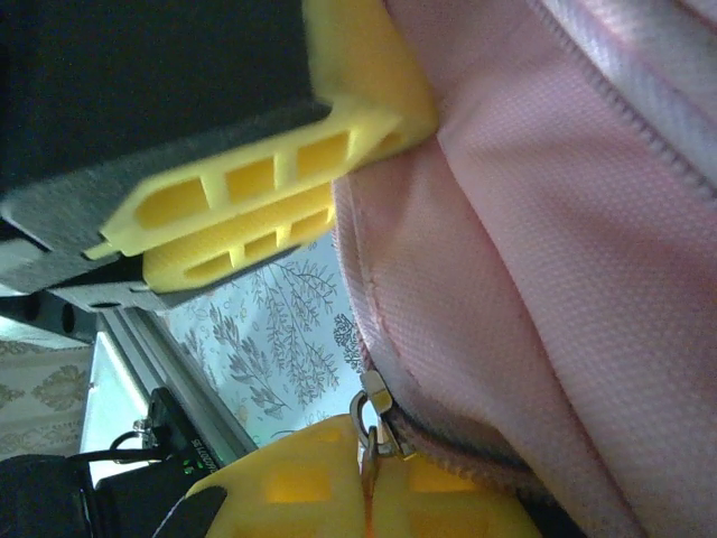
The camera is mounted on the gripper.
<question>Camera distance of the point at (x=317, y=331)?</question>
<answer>0.240 m</answer>
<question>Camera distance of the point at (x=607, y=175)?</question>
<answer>0.073 m</answer>
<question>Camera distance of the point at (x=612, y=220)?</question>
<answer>0.070 m</answer>
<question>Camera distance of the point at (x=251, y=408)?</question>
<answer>0.287 m</answer>
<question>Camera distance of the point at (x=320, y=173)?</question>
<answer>0.069 m</answer>
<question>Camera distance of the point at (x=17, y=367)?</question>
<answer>0.506 m</answer>
